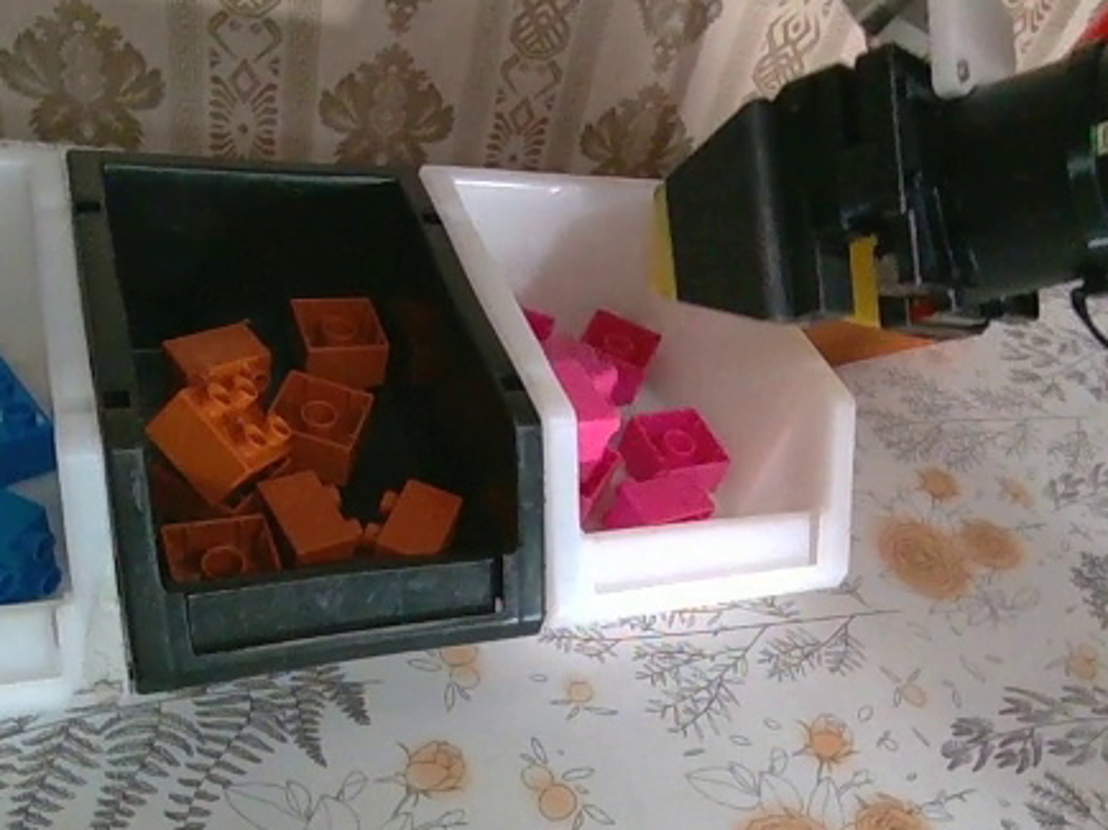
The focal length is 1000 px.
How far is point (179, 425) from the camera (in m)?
0.298
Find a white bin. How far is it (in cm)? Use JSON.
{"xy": [545, 243], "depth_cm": 40.6}
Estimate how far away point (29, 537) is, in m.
0.281
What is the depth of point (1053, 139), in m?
0.237
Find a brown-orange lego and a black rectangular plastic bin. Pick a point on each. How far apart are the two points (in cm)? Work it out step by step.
Brown-orange lego: pixel (345, 346), depth ≈ 37.7 cm
Black rectangular plastic bin: pixel (187, 243), depth ≈ 35.5 cm
Gap across the image ≈ 6.1 cm
Depth gap = 37.7 - 35.5 = 2.2 cm
Total distance = √(gap across the image² + depth gap²) = √(6.1² + 2.2²) = 6.5 cm
